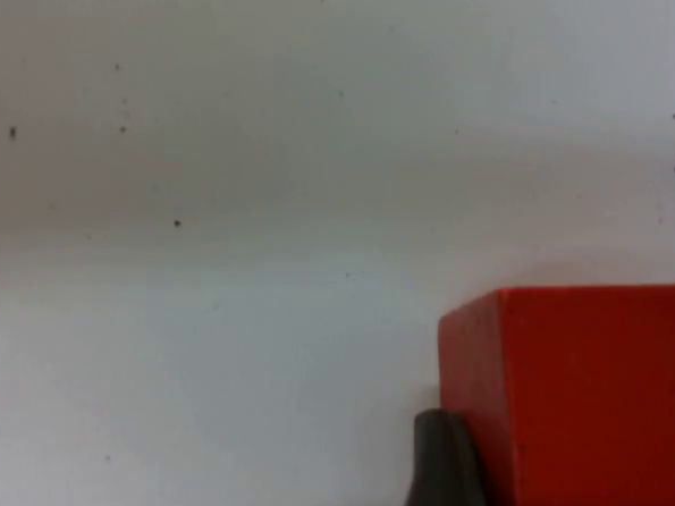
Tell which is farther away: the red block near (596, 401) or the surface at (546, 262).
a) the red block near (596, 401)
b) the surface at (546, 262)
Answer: b) the surface at (546, 262)
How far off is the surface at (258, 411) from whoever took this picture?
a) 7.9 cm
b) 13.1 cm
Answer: b) 13.1 cm
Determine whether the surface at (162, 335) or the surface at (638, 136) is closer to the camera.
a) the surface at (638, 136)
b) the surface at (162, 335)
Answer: b) the surface at (162, 335)
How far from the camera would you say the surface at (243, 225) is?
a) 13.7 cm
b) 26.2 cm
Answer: a) 13.7 cm
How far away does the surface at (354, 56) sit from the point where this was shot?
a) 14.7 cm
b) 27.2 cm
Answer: a) 14.7 cm
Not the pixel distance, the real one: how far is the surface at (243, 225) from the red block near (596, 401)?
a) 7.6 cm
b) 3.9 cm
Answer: a) 7.6 cm
